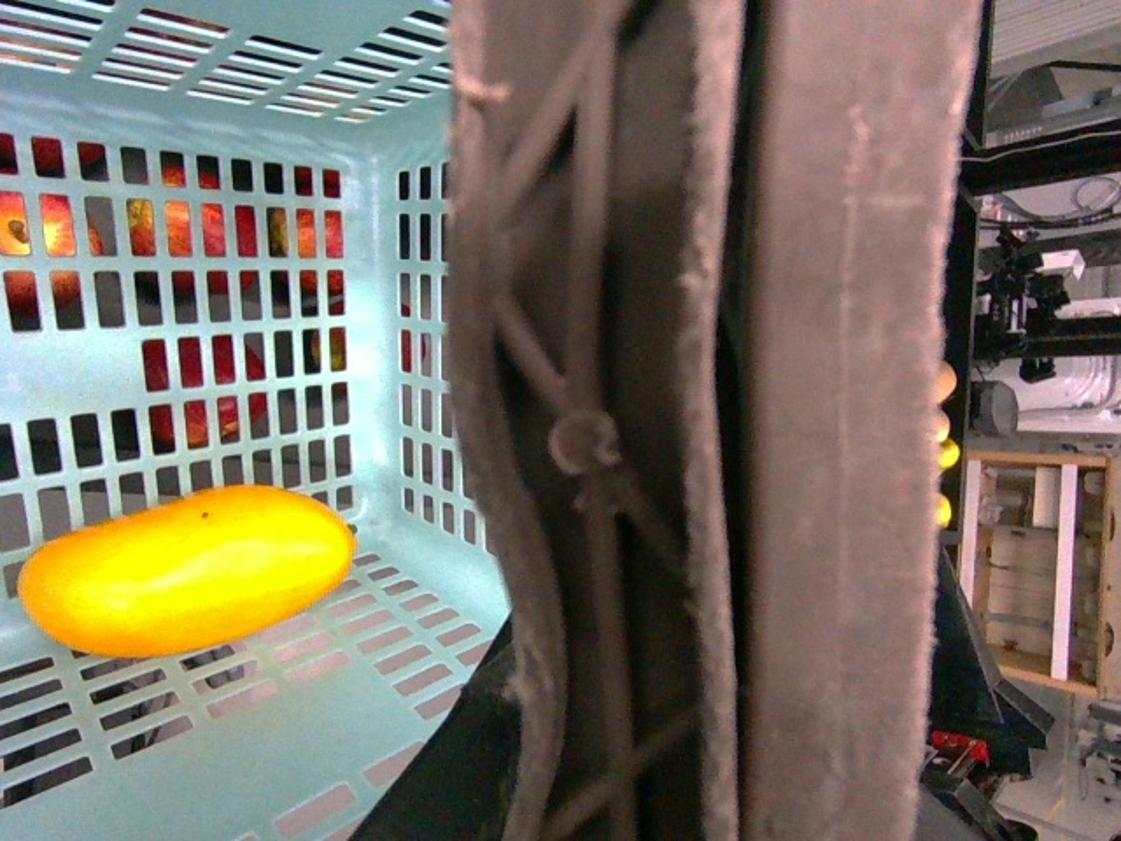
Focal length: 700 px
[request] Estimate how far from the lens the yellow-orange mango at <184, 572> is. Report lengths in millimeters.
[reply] It's about 251mm away.
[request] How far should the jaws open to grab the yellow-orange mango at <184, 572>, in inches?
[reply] Around 2in across.
